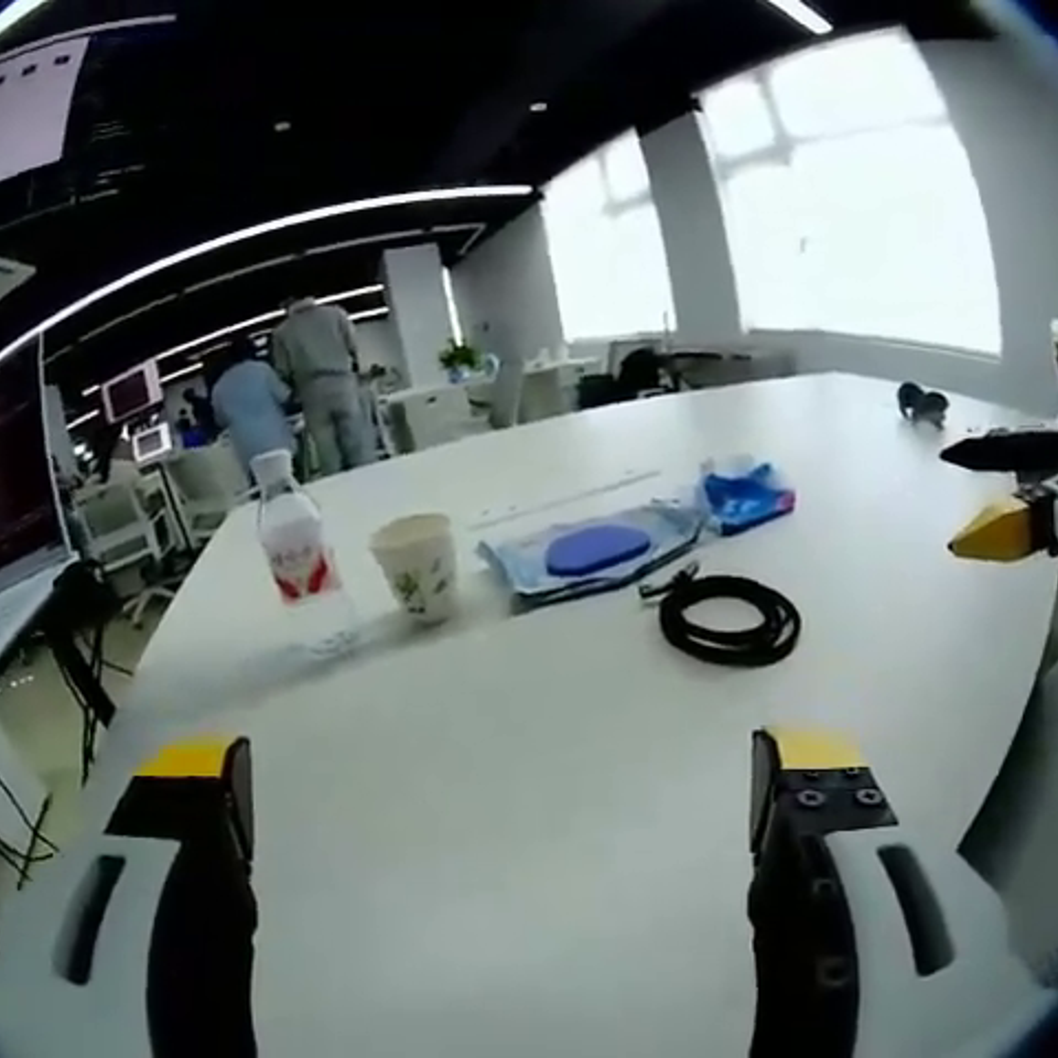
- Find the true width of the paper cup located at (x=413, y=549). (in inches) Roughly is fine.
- Approximately 2 inches.
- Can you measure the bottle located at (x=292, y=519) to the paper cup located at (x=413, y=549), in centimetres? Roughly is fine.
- My estimate is 10 centimetres.
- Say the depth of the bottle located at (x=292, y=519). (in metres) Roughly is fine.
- Roughly 0.34 metres from the viewpoint.
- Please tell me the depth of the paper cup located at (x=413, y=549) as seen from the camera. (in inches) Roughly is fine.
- Approximately 14 inches.
